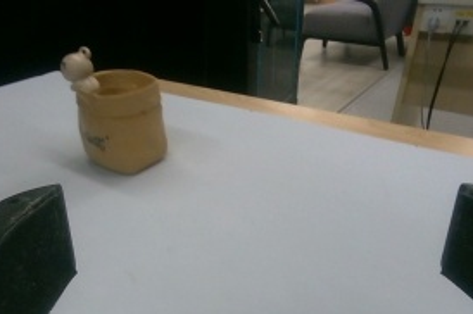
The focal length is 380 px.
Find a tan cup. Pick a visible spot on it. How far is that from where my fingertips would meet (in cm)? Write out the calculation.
Where the fingertips would meet: at (260, 228), depth ≈ 11.2 cm
Tan cup: at (119, 109), depth ≈ 31.6 cm
Forward = object depth − fingertip depth = 31.6 − 11.2 = 20.4 cm
Right of the fingertips ≈ -10.2 cm
Down from the fingertips ≈ -8.9 cm
Total distance = √(forward² + right² + down²) = √(20.4² + (-10.2)² + (-8.9)²) = 24.5 cm
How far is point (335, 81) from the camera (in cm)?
286.6
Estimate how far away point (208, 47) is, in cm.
148.1
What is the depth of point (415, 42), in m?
1.361
